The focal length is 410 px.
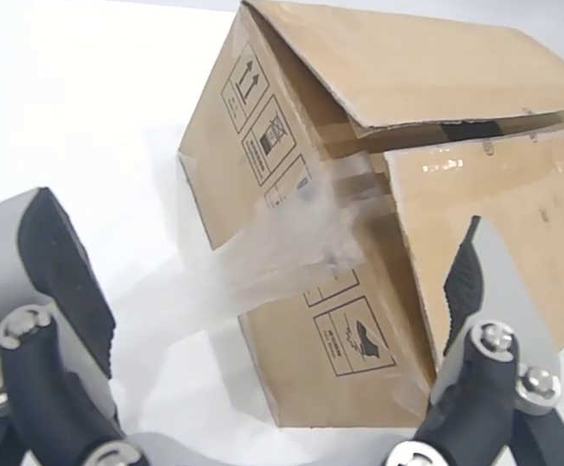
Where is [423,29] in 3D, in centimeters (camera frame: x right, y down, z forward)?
(9.9, -14.2, 27.7)

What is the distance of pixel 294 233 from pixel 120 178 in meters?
0.19

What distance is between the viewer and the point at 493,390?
3.14 inches

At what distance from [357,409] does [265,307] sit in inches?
3.41

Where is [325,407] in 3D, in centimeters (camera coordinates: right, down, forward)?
(2.5, 9.9, 24.1)

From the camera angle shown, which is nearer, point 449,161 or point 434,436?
point 434,436

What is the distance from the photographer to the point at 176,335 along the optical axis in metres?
0.30

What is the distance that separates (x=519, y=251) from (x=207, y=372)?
8.39 inches

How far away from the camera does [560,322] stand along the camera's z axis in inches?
8.70

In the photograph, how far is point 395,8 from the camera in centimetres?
190.1

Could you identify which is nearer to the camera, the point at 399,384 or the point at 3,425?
the point at 3,425

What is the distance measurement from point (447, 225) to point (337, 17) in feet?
0.47

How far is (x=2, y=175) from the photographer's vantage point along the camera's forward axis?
283mm

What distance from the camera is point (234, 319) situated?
32.0 cm

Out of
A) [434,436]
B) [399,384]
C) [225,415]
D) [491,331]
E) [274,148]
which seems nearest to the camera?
[434,436]

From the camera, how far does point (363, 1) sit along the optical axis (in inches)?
70.58

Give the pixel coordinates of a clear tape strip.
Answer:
(257, 263)

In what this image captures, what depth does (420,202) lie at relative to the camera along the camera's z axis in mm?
174
